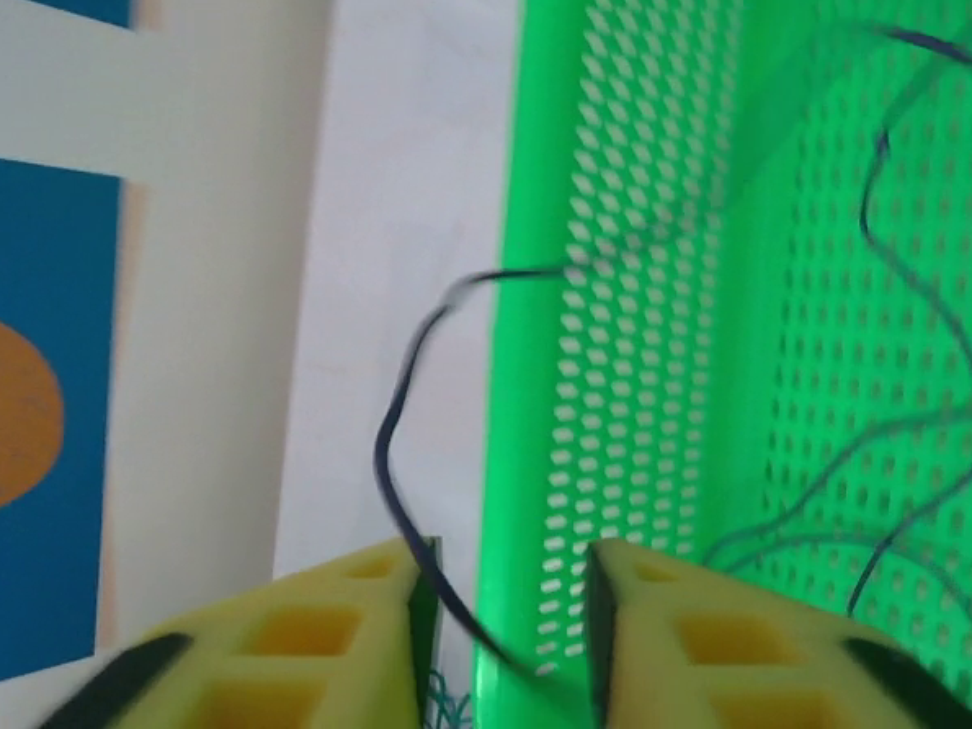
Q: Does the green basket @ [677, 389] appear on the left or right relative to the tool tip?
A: The lateral correction needed for the green basket @ [677, 389] is to the right.
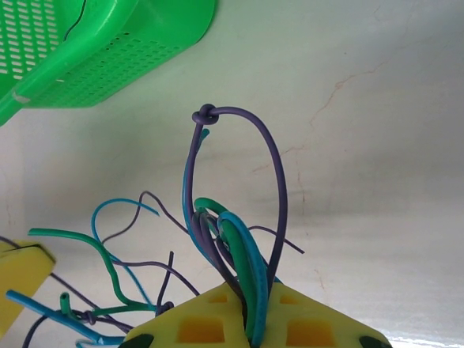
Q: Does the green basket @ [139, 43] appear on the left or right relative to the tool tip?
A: The lateral correction needed for the green basket @ [139, 43] is to the left.
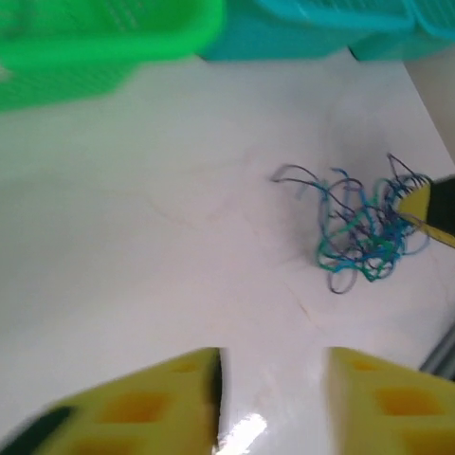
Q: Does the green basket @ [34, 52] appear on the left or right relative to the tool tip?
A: The lateral correction needed for the green basket @ [34, 52] is to the left.
